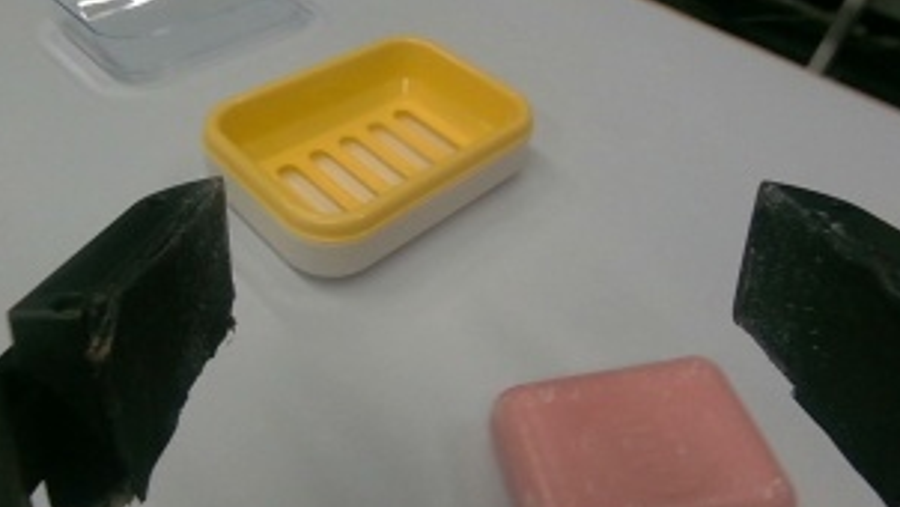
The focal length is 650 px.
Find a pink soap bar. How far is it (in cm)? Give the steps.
Location: (636, 460)
Edge pixels: (508, 485), (763, 443)
Apparent size = sqrt((763 - 508)^2 + (485 - 443)^2) = 258 px
Actual size: about 7.6 cm
Depth = focal length * actual size / apparent size = 650 * 7.6 / 258 = 19.1 cm
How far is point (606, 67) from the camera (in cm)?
39.9
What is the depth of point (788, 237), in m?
0.082
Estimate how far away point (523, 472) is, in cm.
18.2
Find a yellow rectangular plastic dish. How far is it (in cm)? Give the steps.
Location: (365, 144)
Edge pixels: (239, 212), (498, 83)
Apparent size = sqrt((498 - 239)^2 + (212 - 83)^2) = 289 px
Actual size: about 13.3 cm
Depth = focal length * actual size / apparent size = 650 * 13.3 / 289 = 29.9 cm
